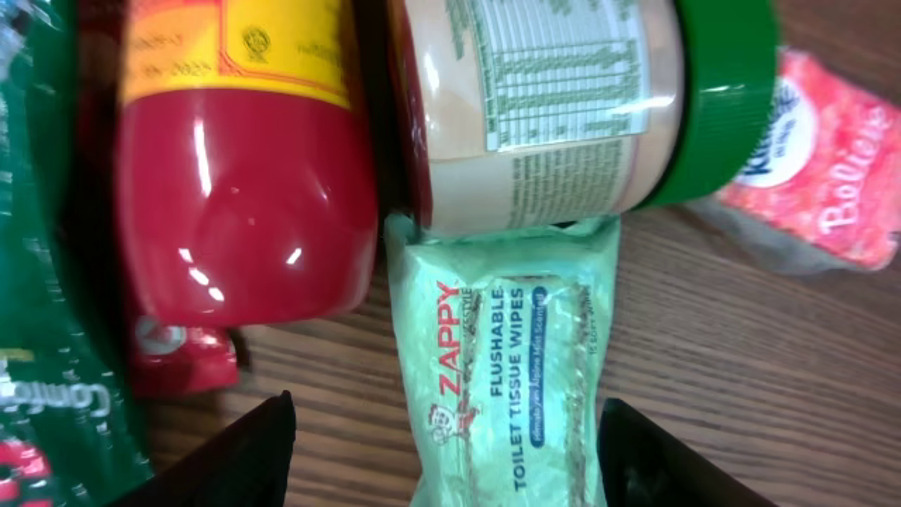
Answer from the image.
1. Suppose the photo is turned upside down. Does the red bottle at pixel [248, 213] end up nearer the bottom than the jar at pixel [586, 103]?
no
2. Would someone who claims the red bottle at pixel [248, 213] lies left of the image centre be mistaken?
no
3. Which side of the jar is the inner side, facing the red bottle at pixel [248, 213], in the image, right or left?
left
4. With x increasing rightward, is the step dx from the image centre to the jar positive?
yes
